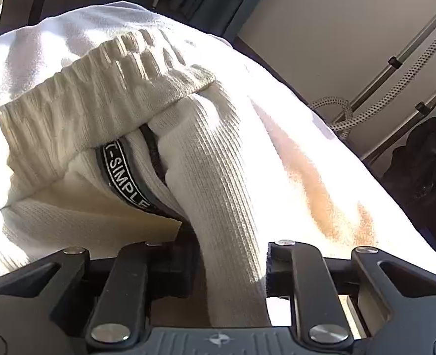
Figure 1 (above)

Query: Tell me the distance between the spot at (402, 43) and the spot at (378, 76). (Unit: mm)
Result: 211
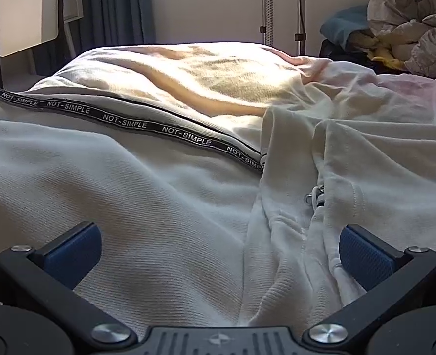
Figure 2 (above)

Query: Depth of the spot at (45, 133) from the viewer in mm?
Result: 233
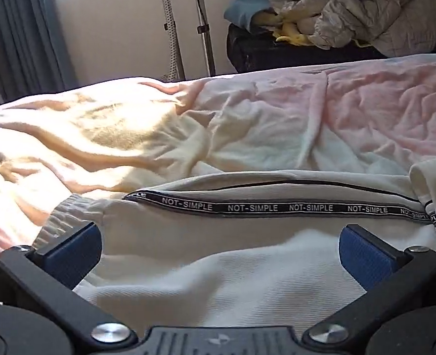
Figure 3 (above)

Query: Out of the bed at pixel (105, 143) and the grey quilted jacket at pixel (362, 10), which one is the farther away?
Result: grey quilted jacket
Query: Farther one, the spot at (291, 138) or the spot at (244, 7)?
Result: spot at (244, 7)
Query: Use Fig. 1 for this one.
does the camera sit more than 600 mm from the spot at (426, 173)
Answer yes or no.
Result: yes
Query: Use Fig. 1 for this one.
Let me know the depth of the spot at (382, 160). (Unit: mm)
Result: 1229
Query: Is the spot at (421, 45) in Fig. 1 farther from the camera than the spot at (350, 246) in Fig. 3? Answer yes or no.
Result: yes
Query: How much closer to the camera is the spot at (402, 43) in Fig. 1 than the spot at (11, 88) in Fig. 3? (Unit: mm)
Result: 510
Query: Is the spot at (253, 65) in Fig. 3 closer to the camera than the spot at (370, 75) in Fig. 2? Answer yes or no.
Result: no
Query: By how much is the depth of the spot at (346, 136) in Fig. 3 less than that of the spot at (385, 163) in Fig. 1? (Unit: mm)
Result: 788
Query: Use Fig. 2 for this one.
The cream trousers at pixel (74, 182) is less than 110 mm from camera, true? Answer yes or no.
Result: no
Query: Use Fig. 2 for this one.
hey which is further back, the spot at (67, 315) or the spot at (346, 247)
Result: spot at (346, 247)
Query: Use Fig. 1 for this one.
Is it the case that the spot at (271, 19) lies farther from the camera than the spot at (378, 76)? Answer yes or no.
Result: yes
